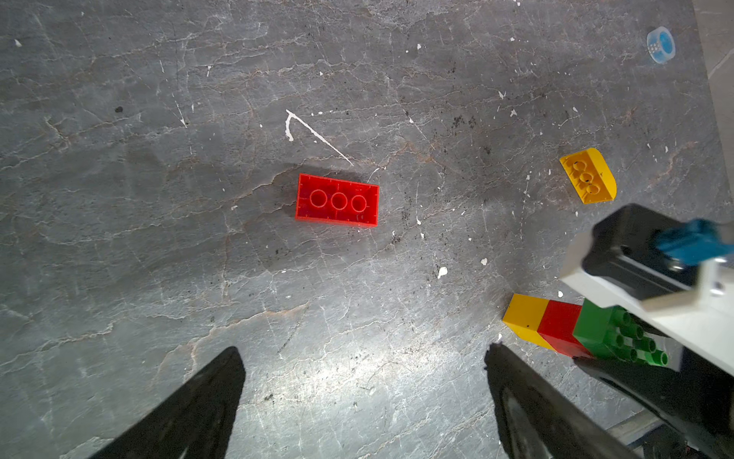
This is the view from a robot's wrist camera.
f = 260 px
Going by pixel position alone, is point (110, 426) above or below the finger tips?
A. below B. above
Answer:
A. below
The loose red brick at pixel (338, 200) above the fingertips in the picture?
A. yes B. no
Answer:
A. yes
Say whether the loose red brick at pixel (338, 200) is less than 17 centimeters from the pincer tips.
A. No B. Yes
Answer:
B. Yes
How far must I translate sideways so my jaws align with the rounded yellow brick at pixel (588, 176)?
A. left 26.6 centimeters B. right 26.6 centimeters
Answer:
B. right 26.6 centimeters
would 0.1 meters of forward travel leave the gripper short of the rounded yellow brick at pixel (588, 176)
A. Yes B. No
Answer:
A. Yes
